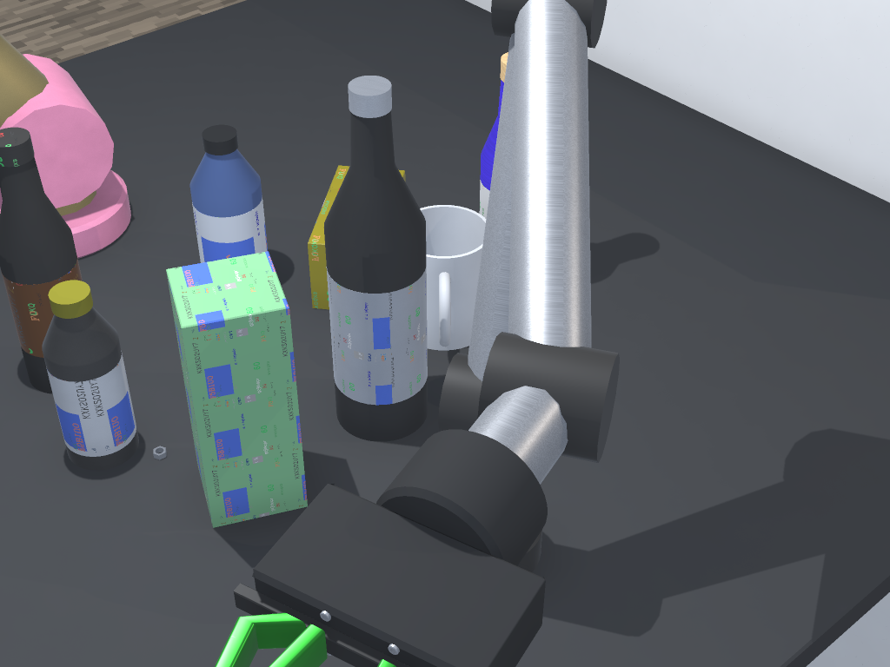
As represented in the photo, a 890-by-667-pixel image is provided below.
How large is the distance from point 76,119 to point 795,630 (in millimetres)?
757

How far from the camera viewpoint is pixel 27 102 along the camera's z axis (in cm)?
117.7

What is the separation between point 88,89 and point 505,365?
1024 mm

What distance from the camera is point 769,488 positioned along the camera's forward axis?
3.345 feet

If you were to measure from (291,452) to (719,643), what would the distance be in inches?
13.12

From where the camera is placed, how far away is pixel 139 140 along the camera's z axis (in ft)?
4.71

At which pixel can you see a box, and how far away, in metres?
[240, 386], 0.911 metres

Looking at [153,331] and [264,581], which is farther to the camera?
[153,331]

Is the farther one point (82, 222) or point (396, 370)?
point (82, 222)

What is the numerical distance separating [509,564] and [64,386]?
518 millimetres

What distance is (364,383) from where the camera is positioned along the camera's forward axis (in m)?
1.02

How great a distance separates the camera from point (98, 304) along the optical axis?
47.38 inches

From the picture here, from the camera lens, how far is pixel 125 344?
115.8 cm

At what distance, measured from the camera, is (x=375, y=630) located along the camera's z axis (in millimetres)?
547

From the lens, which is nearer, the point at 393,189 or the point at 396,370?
the point at 393,189

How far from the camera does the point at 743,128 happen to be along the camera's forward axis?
1447 mm

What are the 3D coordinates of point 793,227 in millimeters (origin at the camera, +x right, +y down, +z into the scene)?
(348, -105, 1303)

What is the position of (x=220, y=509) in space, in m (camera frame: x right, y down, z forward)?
(-0.168, 0.131, 0.976)
